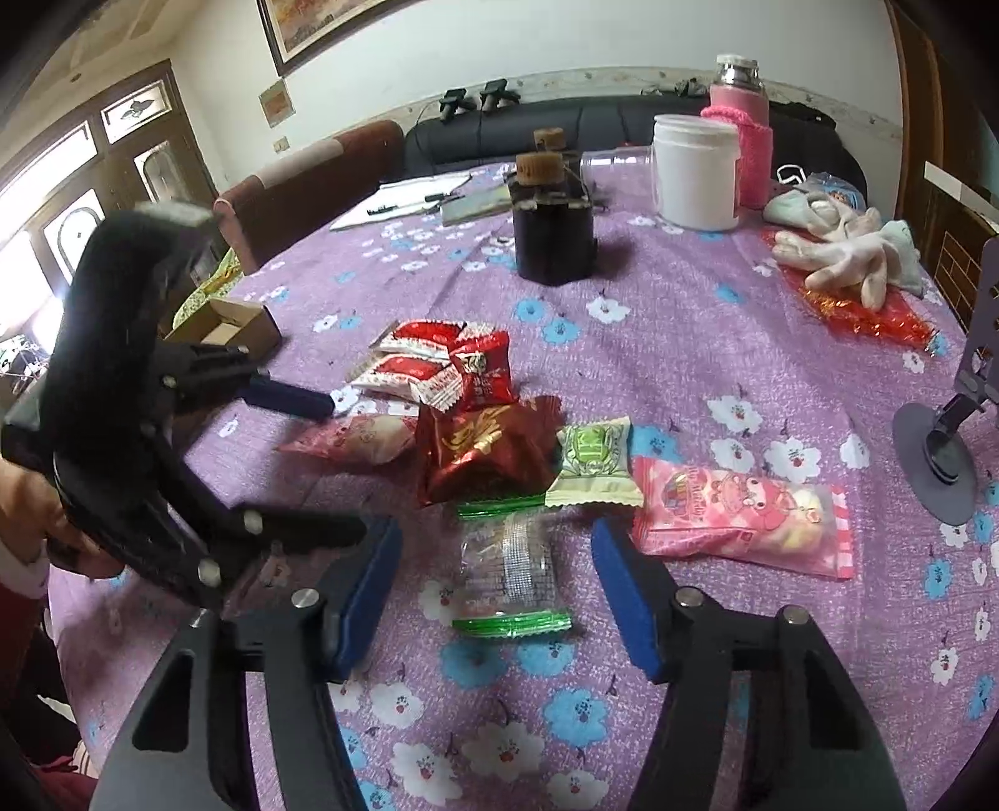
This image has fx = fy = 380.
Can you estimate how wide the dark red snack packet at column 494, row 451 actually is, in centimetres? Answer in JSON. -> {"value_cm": 3.8}
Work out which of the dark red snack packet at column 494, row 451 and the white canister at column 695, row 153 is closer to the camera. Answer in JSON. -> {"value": "dark red snack packet"}
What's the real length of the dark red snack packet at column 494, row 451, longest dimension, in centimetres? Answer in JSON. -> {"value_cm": 5.7}
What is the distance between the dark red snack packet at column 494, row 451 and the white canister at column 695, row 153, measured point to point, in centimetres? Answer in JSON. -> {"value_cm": 30.6}
